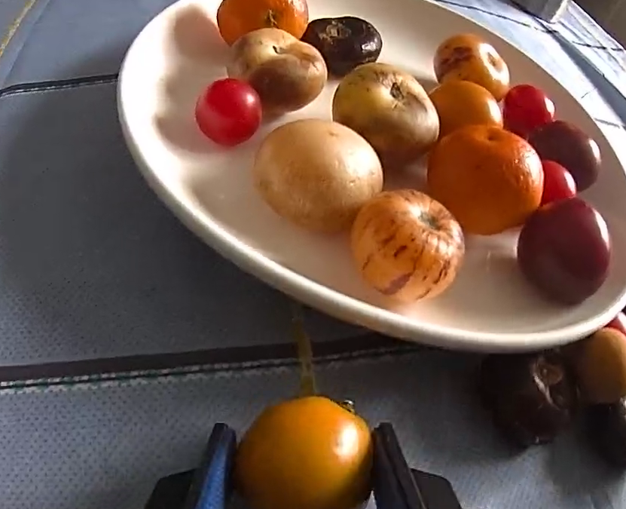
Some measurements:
Q1. how far is the point at (235, 75) from the point at (499, 130) in real life
Use cm.
A1. 11.3 cm.

Q2. Is the point at (62, 23) more distant from the camera than 10 cm? Write 1 for yes and 0 for no.
A2. 1

Q3. Do you think the point at (235, 75) or the point at (560, 99) is closer to the camera?
A3. The point at (235, 75).

Q4. Say whether the point at (278, 10) is located less than 8 cm from the camera that shot this. Write 1 for yes and 0 for no.
A4. 0

Q5. what is distance between the point at (410, 246) and the point at (62, 23)
Use cm.
A5. 28.1 cm.

Q6. Is the point at (499, 130) set back farther from the camera than the point at (410, 246)? Write 1 for yes and 0 for no.
A6. 1

Q7. The point at (135, 321) is less than 20 cm from camera, true? Write 1 for yes and 0 for no.
A7. 1

